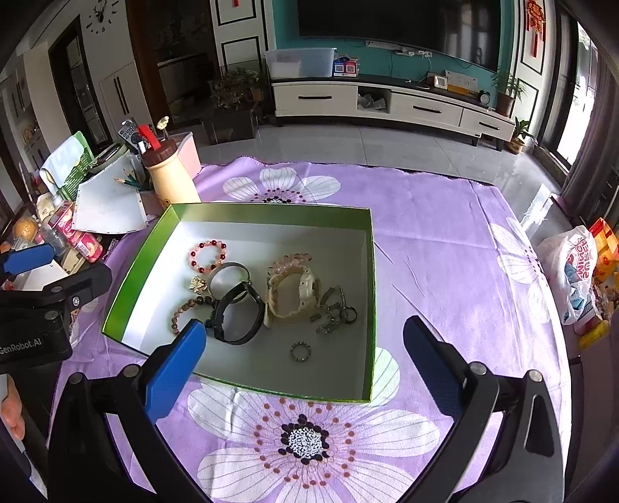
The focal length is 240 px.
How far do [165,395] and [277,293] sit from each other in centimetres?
22.0

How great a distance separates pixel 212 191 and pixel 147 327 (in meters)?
0.284

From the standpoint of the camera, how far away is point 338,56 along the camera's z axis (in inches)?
52.55

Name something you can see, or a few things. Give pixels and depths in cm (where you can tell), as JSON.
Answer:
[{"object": "green box", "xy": [151, 252], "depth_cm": 26.9}, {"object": "plastic bag", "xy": [573, 271]}, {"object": "cream watch", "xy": [294, 296]}, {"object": "brown cap", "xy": [160, 154], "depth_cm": 28.5}, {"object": "red bead bracelet", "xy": [208, 254]}, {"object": "black band", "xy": [238, 315]}]

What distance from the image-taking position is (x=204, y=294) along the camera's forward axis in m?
0.288

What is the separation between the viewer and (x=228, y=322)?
0.263m

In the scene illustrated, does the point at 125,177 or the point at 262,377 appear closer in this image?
the point at 262,377

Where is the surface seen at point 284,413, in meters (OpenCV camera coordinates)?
(-0.022, 0.162, 0.198)

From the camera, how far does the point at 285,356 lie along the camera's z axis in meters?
0.236

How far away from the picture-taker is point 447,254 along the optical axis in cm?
31.0

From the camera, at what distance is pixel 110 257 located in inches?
13.10

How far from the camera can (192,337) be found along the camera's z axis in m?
0.095

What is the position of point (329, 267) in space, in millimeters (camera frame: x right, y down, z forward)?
(29, 21, 304)

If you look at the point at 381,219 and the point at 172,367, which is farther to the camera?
the point at 381,219

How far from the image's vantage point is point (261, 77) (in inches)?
56.41

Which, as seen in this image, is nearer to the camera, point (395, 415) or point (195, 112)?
point (395, 415)

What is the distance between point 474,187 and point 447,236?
0.205m

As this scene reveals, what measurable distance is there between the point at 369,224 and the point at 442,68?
6.778ft
